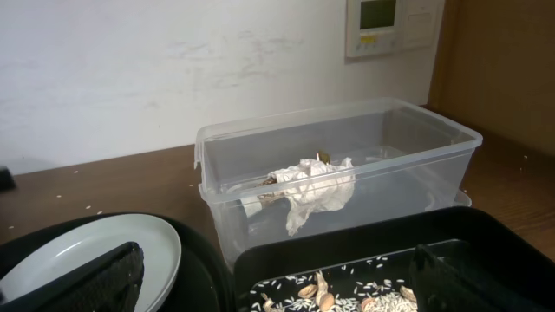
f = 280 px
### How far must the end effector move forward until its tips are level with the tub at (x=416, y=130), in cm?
33.2 centimeters

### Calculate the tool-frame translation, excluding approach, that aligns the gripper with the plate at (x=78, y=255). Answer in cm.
left 23.7 centimeters, down 17.7 centimeters

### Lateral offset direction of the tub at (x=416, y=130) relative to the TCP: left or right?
right

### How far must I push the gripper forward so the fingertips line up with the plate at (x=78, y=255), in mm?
181 millimeters

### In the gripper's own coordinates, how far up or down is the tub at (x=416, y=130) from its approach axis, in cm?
down 7.1 centimeters

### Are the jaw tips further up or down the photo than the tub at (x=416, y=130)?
down

